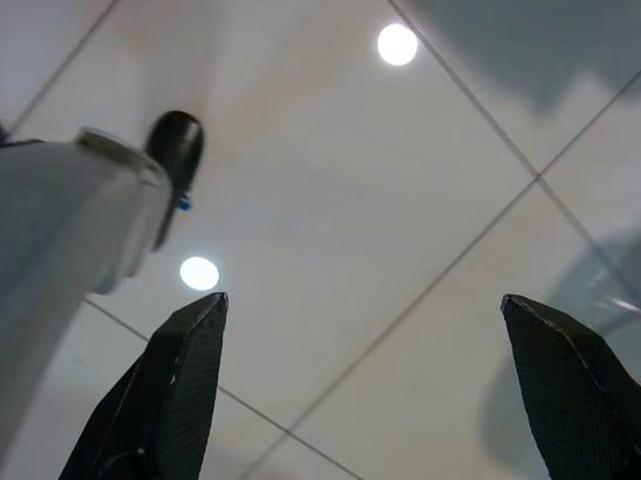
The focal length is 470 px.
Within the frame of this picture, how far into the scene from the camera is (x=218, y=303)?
0.104 metres

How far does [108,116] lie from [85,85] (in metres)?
0.044

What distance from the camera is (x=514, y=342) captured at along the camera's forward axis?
0.110m

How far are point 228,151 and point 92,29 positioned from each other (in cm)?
21.0

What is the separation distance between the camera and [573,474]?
7.9 centimetres

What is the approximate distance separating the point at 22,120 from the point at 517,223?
68.5 centimetres

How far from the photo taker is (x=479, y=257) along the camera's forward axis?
717 mm

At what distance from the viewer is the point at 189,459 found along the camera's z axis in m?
0.081

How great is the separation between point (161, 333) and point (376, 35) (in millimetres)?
607

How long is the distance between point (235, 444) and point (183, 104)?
52.7 cm

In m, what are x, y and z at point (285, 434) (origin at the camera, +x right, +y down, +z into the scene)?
(-0.057, 0.319, 0.766)

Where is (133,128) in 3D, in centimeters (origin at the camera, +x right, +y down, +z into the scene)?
(-23.4, -14.0, 59.9)

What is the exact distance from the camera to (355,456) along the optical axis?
794 millimetres

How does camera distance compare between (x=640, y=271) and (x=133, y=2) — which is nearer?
(x=133, y=2)

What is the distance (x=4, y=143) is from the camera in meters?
0.574

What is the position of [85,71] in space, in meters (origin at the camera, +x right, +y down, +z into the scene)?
(-0.285, -0.204, 0.578)

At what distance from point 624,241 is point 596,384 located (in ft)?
2.711

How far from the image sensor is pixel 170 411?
0.239ft

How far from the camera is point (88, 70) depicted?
0.579 meters
